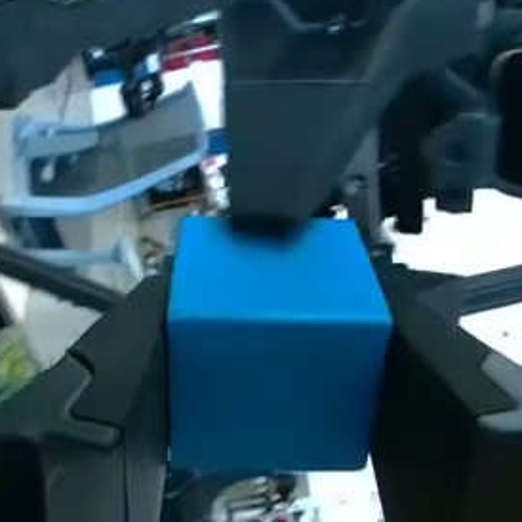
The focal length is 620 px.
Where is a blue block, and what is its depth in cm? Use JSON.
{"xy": [281, 324], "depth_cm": 8.6}
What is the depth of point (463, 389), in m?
0.068
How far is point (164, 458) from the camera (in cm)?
9.4
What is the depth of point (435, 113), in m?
0.174
